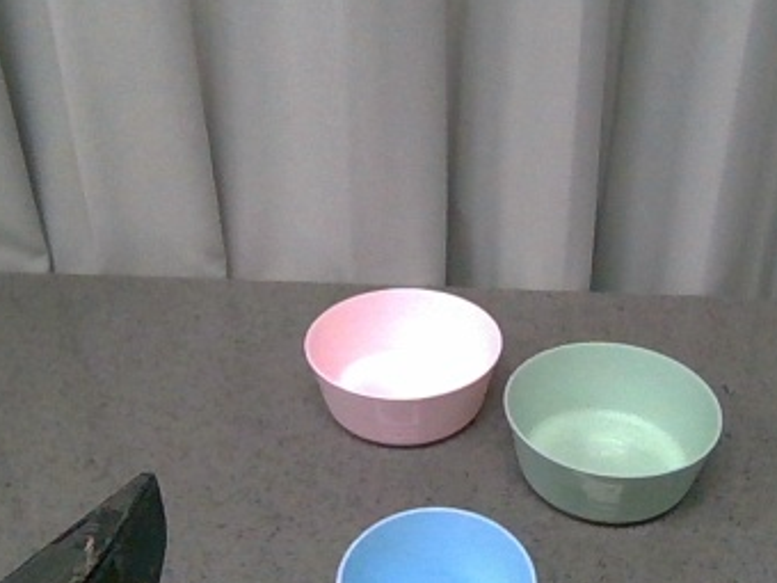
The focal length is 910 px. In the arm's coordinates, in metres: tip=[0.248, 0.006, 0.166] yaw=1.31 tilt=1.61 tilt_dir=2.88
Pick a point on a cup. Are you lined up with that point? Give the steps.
Cup: at (435, 581)
Spot straight below the gripper: below the picture
Error right in the picture ~ -0.016 m
Error up in the picture ~ 0.212 m
Picture right, in the arm's axes = (cos(yaw), sin(yaw)) = (cos(1.31), sin(1.31)) = (0.258, 0.966)
Picture up, in the arm's axes = (-sin(yaw), cos(yaw)) = (-0.966, 0.258)
Move = error right * picture right + error up * picture up = -0.016 * (0.258, 0.966) + 0.212 * (-0.966, 0.258) = (-0.209, 0.039) m
Target = tip + move = (0.248, 0.006) + (-0.209, 0.039) = (0.039, 0.045) m
Length of the move = sqrt((-0.209)**2 + 0.039**2) = 0.213 m
Lined up (within 0.02 m)? 0.213 >= 0.02, so no
